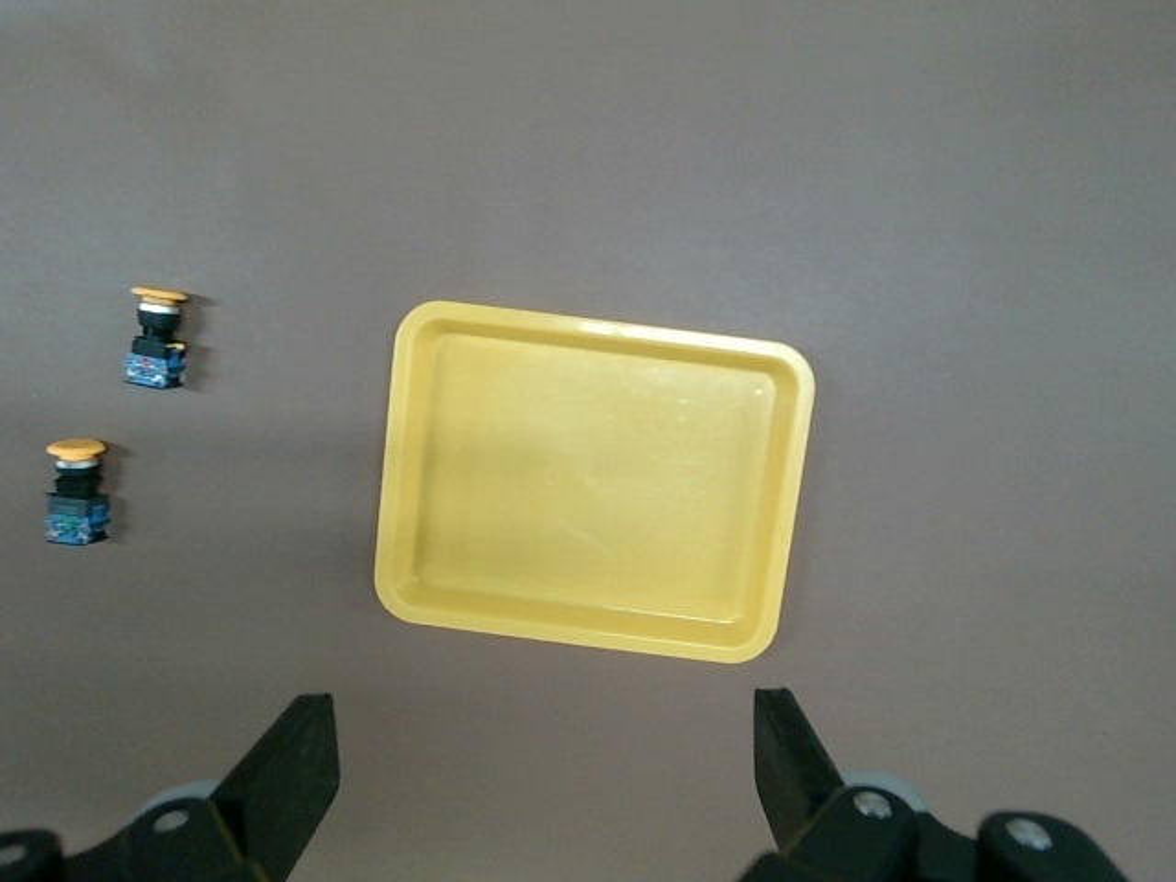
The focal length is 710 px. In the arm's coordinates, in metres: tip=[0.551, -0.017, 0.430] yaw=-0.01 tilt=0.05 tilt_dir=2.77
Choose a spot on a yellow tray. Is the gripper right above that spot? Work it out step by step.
Yellow tray: pixel (594, 476)
Going straight down, the gripper lands at: (598, 464)
Error right in the image ≈ -0.003 m
Error up in the image ≈ -0.010 m
Image right, in the arm's axes = (cos(yaw), sin(yaw)) = (cos(-0.01), sin(-0.01)) = (1.000, -0.010)
Image up, in the arm's axes = (-sin(yaw), cos(yaw)) = (0.010, 1.000)
Move = error right · image right + error up · image up = -0.003 · (1.000, -0.010) + (-0.010) · (0.010, 1.000) = (-0.003, -0.010) m
New position = tip + move = (0.551, -0.017) + (-0.003, -0.010) = (0.548, -0.027) m
Length of the move = √((-0.003)² + (-0.010)²) = 0.010 m
Lined up (within 0.02 m)? 0.010 < 0.02, so yes
